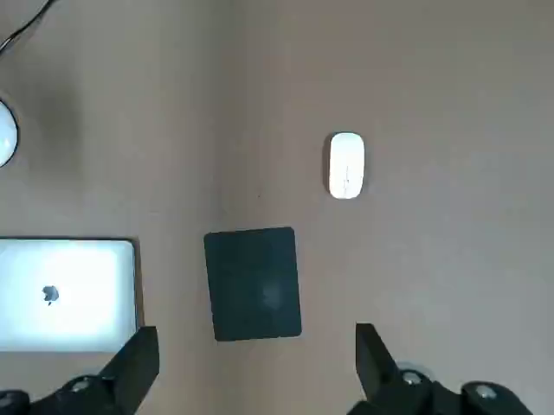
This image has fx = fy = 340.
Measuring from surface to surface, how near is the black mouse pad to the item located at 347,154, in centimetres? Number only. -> 9
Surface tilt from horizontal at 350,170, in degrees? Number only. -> 1
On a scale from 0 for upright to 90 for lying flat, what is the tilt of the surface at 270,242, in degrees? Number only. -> 90
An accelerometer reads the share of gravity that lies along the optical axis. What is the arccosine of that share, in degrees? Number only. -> 6
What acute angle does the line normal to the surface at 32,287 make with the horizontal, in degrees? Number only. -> 90
